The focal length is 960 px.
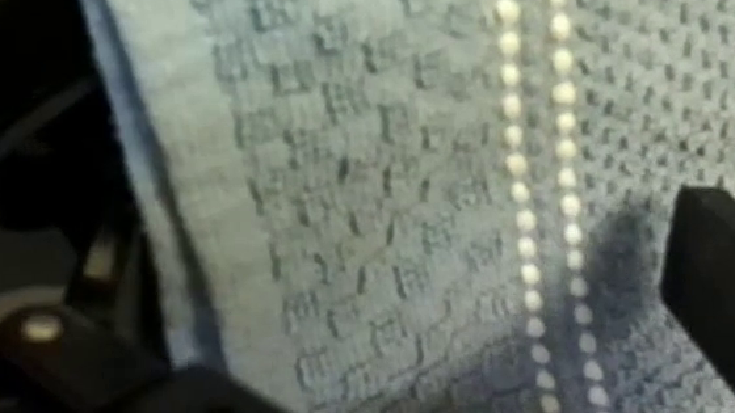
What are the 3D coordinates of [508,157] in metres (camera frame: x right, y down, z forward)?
(0.022, -0.008, 0.159)

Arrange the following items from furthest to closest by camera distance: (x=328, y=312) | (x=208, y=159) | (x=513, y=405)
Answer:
(x=513, y=405) → (x=328, y=312) → (x=208, y=159)

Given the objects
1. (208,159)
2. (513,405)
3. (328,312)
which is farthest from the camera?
(513,405)

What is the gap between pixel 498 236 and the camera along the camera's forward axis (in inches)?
6.51

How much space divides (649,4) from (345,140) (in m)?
0.053

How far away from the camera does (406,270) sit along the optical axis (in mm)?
160

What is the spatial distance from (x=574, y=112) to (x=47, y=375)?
94mm

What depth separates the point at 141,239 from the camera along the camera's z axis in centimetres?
14.1

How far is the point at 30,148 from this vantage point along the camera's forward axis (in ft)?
0.471

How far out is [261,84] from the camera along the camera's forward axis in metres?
0.135

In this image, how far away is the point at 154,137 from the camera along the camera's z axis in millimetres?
134

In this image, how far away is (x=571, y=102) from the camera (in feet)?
0.517

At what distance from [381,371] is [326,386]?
1.0cm

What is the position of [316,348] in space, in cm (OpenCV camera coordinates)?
(-0.9, 2.3, 15.8)

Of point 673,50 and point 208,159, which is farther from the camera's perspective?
point 673,50

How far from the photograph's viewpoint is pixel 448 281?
16.5 centimetres

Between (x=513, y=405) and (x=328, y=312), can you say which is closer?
(x=328, y=312)

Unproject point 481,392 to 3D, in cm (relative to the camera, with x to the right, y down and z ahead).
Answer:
(1.9, 3.2, 17.6)

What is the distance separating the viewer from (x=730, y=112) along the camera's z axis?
173 mm

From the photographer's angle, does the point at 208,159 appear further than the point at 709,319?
No

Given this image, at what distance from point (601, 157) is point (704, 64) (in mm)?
23

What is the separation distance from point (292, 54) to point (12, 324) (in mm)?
53

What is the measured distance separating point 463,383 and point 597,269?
0.099ft
